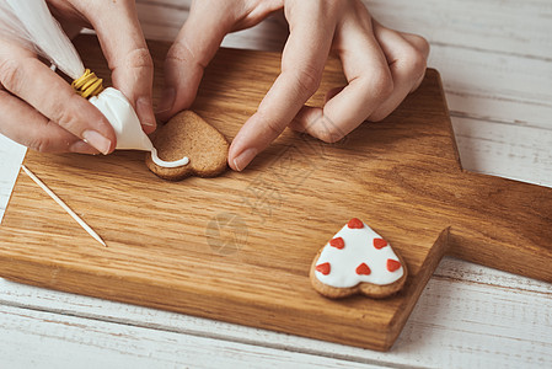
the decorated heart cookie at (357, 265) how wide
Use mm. 50 mm
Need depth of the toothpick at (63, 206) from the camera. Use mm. 532 mm
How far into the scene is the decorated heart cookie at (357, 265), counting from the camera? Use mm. 502 mm
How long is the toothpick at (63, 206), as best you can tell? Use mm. 66 mm
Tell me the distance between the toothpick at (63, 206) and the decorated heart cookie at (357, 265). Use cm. 17.2 cm
